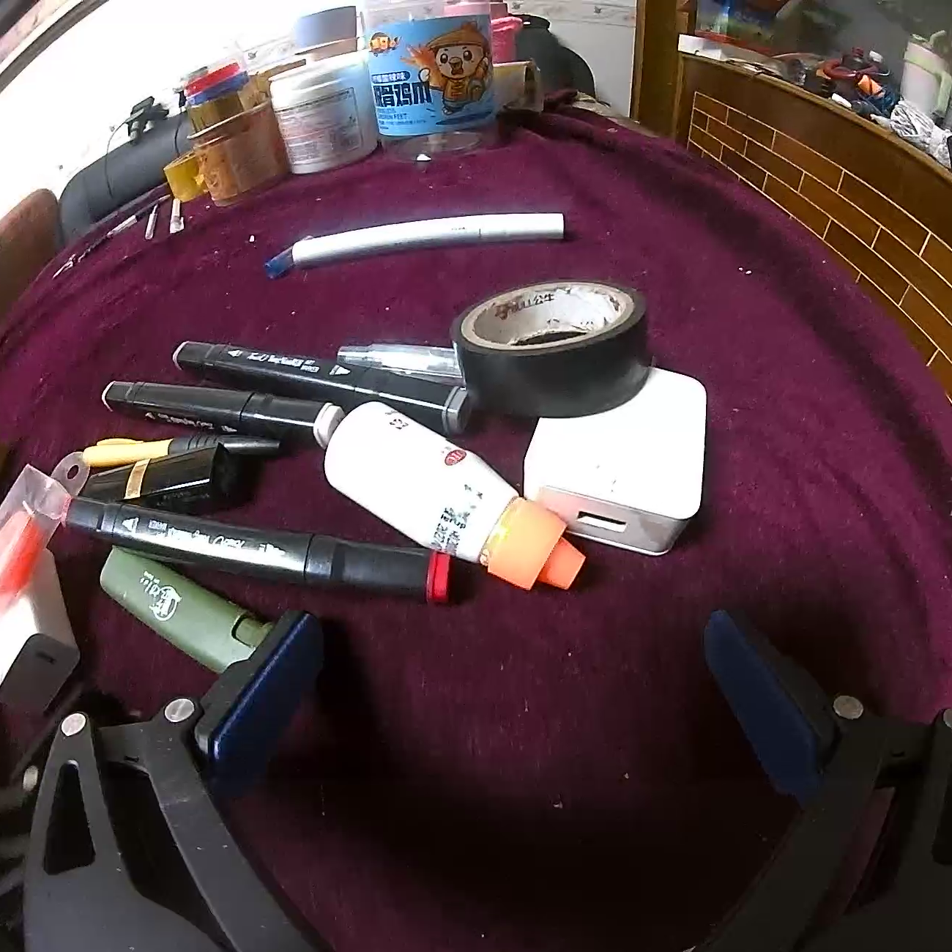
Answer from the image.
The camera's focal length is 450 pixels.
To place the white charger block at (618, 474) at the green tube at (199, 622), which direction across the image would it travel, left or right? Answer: Left.
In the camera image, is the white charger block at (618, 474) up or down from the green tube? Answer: Up.
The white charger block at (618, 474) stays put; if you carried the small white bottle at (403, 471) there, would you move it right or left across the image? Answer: Right.
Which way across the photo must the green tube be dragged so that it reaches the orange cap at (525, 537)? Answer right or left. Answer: Right.
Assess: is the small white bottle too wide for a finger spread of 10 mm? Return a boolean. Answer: True
